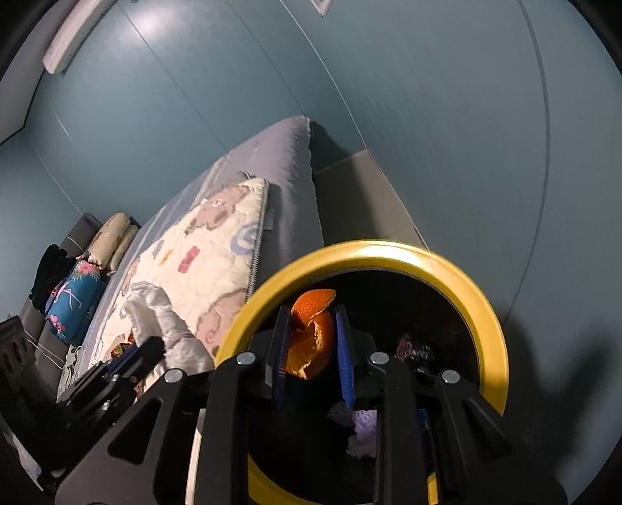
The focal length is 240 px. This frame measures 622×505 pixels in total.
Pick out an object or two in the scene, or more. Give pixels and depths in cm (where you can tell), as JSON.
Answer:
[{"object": "bin", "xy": [366, 427], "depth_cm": 26.1}, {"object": "bed", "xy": [271, 178]}]

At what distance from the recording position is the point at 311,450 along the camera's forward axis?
23.4 centimetres

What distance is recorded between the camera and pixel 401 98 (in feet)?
1.225

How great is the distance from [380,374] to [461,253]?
473mm

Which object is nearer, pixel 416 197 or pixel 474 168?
pixel 474 168

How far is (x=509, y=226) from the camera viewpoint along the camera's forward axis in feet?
0.683

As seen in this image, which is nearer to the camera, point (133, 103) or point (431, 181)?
point (431, 181)

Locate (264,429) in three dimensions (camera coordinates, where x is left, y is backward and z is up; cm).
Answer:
(5.4, -20.9, -19.8)

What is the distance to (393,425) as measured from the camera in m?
0.050

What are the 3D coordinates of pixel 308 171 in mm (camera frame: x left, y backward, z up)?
(16, -906, 318)

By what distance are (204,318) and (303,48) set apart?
152.3 centimetres

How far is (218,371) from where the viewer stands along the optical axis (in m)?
0.073

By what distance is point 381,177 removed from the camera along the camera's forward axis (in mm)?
1266

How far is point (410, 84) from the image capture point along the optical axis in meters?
0.294

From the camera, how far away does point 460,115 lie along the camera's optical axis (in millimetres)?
211

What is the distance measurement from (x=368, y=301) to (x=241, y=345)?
15.4cm

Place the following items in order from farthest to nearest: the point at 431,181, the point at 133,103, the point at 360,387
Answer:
the point at 133,103 > the point at 431,181 > the point at 360,387

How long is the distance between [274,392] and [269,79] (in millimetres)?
1615
